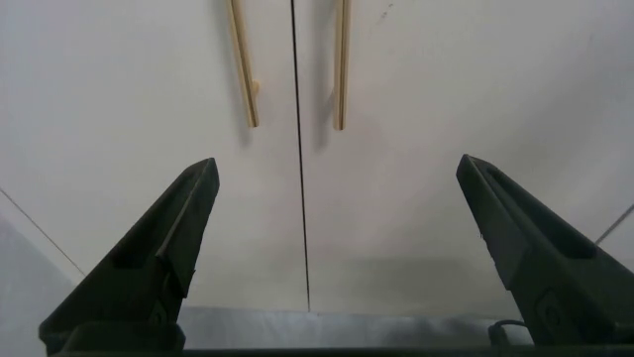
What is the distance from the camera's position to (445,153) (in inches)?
13.78

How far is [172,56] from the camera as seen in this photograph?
282 millimetres

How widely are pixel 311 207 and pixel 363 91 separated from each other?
176 mm

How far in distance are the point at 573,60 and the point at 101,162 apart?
488 mm

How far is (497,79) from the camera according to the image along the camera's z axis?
0.945 feet

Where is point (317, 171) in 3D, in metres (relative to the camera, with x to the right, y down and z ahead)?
(0.003, -0.012, 0.376)

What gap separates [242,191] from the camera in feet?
1.325

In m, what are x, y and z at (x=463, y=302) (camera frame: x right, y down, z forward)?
(0.279, 0.229, 0.601)

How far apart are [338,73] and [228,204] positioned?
0.234 m

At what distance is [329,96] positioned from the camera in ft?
1.011

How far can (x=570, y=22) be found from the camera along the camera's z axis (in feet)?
0.826

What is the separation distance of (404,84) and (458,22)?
6.4cm

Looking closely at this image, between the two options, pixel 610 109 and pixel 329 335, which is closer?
pixel 610 109

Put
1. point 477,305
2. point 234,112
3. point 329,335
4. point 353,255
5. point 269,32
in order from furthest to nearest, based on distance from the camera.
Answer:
point 329,335, point 477,305, point 353,255, point 234,112, point 269,32

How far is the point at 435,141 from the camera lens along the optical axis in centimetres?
34.0

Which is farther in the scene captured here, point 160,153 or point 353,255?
point 353,255

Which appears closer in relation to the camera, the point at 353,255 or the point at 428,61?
the point at 428,61

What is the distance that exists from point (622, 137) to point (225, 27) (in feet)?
1.325

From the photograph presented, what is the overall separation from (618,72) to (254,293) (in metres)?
0.578

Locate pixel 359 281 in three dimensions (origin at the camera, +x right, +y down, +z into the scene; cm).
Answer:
(7.6, 17.2, 55.5)

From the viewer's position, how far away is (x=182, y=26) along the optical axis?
0.867 feet

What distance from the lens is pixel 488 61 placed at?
27.7 centimetres

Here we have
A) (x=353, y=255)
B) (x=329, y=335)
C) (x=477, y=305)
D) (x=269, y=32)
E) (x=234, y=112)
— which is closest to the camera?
(x=269, y=32)
